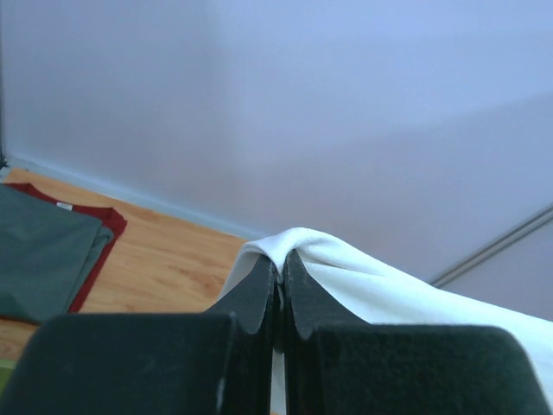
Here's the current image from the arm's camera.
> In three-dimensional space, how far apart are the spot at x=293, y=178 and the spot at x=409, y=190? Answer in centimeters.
approx 27.8 cm
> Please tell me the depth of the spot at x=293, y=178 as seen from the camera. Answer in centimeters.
It's 74.6 cm away.
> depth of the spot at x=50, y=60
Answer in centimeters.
Looks like 54.3 cm.
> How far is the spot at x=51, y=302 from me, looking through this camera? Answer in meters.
I'd say 0.495 m.
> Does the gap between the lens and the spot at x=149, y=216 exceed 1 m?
No
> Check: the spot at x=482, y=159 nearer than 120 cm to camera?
Yes
